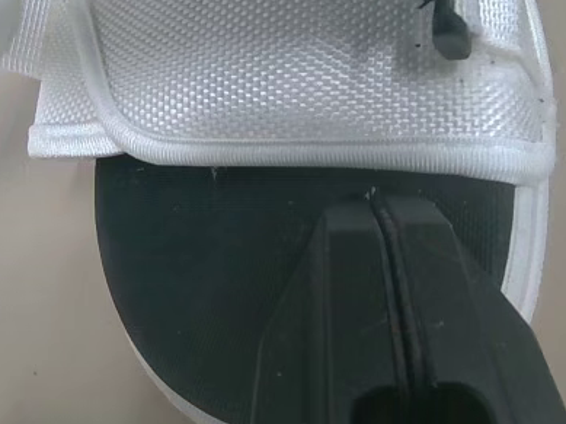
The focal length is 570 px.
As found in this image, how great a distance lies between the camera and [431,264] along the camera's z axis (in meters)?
0.068

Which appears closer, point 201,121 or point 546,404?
point 546,404

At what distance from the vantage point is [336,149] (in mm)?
91

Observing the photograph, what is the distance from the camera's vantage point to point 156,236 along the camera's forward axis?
4.59 inches

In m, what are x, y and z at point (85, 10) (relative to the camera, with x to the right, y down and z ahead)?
(-0.043, -0.044, 0.126)

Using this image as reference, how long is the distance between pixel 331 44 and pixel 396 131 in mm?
20

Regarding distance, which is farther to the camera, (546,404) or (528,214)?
(528,214)

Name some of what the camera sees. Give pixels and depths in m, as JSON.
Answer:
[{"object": "woven toe strap", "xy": [291, 59], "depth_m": 0.097}]

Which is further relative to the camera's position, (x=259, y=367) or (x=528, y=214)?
(x=528, y=214)

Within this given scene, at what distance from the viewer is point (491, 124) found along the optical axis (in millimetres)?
84

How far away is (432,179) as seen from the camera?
0.090m

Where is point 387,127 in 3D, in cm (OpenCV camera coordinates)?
(1.6, -1.3, 8.8)

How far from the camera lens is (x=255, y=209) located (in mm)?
105

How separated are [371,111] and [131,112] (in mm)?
50

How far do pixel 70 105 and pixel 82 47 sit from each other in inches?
0.57

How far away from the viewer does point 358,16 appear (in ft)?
0.312

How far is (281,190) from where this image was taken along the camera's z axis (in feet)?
0.334
